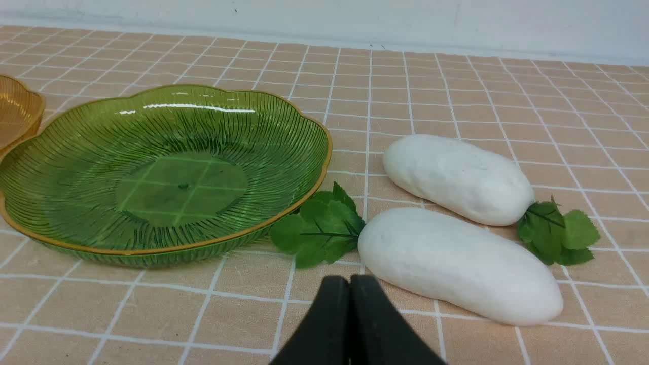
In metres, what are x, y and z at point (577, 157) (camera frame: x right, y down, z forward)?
(0.248, -0.034, 0.472)

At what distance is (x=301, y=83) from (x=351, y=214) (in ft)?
0.979

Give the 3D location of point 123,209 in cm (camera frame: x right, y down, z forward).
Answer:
(-17.0, 1.5, 37.3)

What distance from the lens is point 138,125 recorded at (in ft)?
1.459

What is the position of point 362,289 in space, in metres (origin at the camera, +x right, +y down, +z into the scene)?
(0.007, 0.023, 0.105)

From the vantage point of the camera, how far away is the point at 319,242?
0.333m

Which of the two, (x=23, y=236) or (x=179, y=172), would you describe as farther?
(x=179, y=172)

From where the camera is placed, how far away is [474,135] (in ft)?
1.644

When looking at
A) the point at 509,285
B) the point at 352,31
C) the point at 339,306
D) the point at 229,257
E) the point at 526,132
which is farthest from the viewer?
the point at 352,31

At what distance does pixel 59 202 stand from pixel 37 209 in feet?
0.068

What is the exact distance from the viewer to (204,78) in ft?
1.952

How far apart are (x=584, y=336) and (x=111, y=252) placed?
304 mm

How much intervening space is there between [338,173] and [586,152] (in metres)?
0.263

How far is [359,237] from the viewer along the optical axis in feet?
1.080

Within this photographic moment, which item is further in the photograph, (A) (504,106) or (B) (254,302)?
(A) (504,106)

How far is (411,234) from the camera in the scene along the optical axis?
306 millimetres

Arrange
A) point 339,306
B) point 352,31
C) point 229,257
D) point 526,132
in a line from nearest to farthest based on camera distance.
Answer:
point 339,306 → point 229,257 → point 526,132 → point 352,31

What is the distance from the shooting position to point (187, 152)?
444 millimetres

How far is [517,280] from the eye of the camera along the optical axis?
28.4cm

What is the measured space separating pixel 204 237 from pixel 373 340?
284 millimetres

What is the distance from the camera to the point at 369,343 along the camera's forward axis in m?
0.084

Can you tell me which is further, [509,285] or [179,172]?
[179,172]

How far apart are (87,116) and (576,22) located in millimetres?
667
